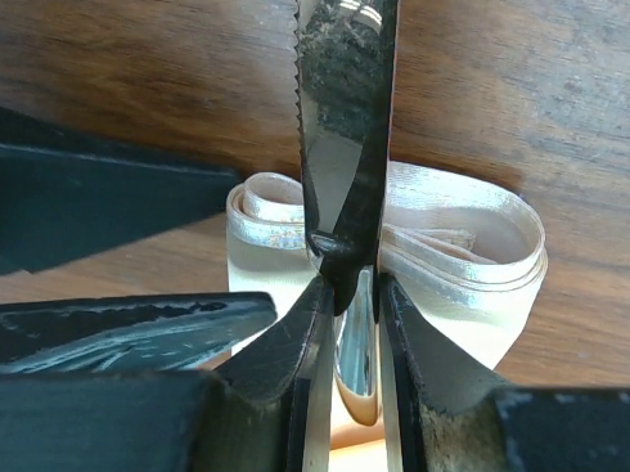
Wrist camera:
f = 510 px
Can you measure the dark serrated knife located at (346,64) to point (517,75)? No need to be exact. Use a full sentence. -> Point (517,75) lies at a distance from the dark serrated knife located at (346,64) of about 2 in.
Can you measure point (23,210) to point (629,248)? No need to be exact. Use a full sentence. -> Point (629,248) lies at a distance from point (23,210) of about 6 in.
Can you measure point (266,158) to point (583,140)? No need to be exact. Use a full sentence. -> Point (583,140) lies at a distance from point (266,158) of about 3 in.
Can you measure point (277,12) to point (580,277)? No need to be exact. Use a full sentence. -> Point (580,277) lies at a distance from point (277,12) of about 5 in.
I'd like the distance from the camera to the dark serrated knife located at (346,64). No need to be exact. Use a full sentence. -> Looking through the camera, the dark serrated knife located at (346,64) is about 4 in away.
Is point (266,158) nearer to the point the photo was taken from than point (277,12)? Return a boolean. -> false
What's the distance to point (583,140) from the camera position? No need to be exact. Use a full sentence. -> In camera coordinates, point (583,140) has a depth of 5 in.
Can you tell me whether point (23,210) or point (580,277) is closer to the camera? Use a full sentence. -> Looking at point (23,210) and point (580,277), what sits nearer the lens is point (23,210).
